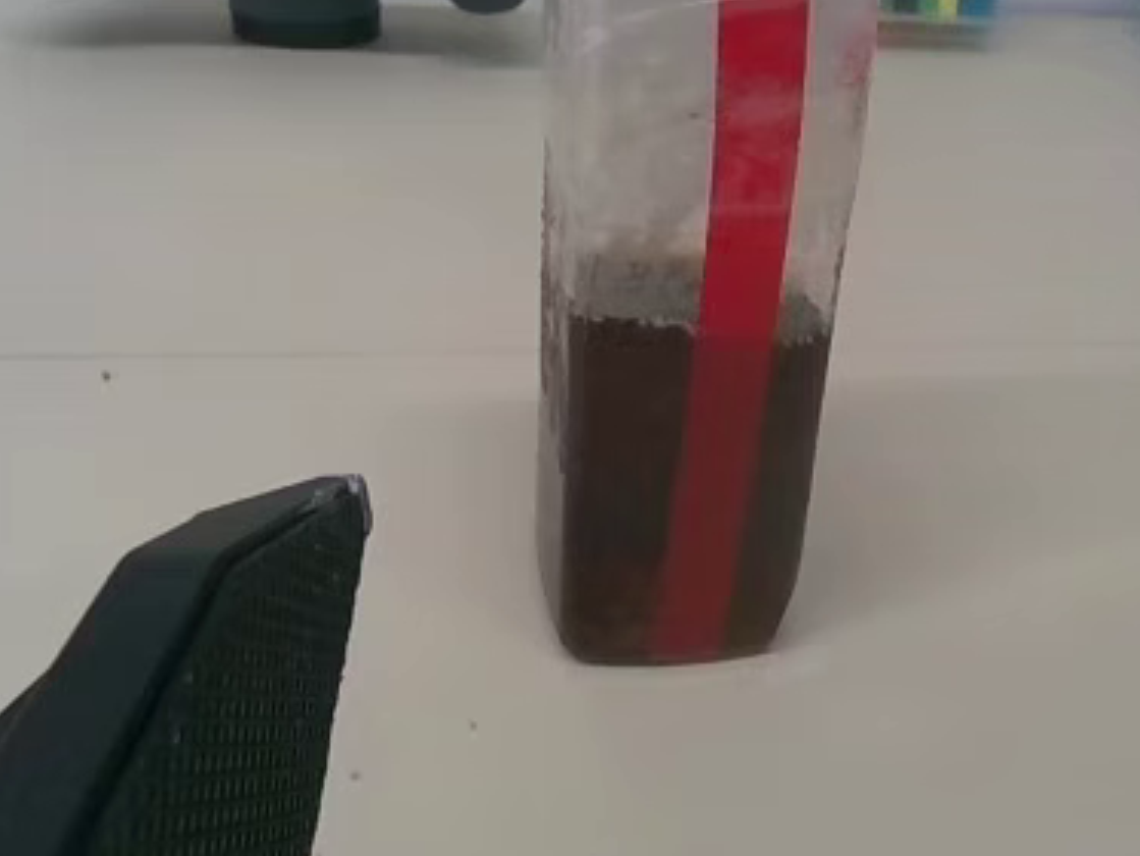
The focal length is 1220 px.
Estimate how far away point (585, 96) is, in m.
0.176
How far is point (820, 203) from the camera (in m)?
0.184
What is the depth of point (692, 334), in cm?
18.9
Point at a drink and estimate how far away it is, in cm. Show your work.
Position in the image: (673, 481)
Edges: (544, 162), (855, 169)
Size in the image = √((855 − 544)² + (169 − 162)²) = 311 px
Physical size ≈ 4.8 cm
Distance from the camera = focal length × physical size ÷ size in the image = 1220 × 4.8 ÷ 311 = 18.8 cm
